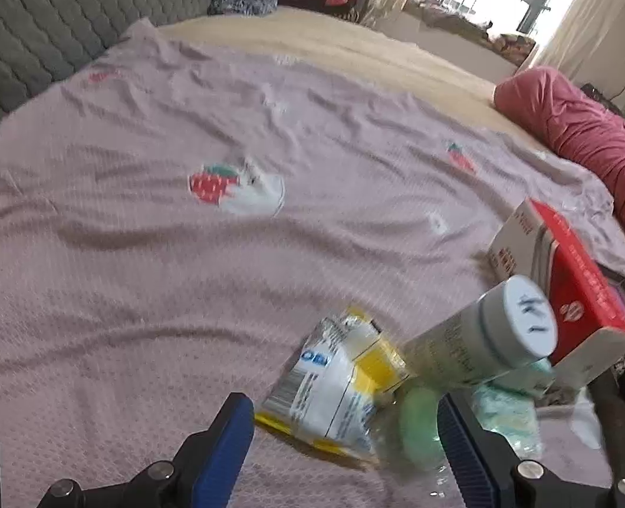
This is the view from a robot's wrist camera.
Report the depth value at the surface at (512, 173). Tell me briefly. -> 58.1 centimeters from the camera.
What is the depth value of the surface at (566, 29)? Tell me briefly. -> Estimated at 205.2 centimeters.
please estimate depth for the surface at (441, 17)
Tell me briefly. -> 233.8 centimeters.
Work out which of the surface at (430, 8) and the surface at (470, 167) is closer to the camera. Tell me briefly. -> Closer: the surface at (470, 167)
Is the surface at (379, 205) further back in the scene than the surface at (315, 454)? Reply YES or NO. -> YES.
